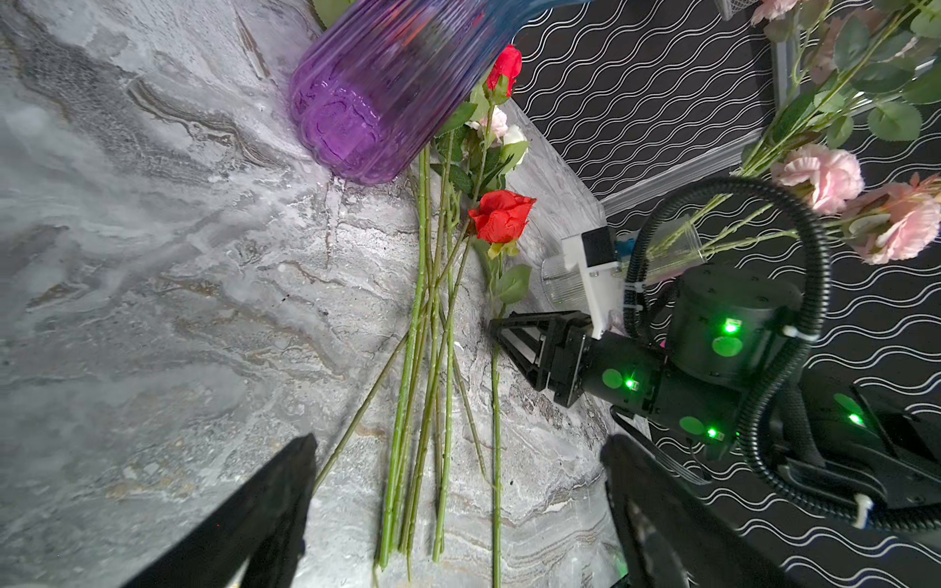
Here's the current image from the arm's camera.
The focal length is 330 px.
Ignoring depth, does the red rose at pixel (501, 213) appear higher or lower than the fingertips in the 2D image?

higher

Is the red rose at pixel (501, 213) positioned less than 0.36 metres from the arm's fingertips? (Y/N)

Y

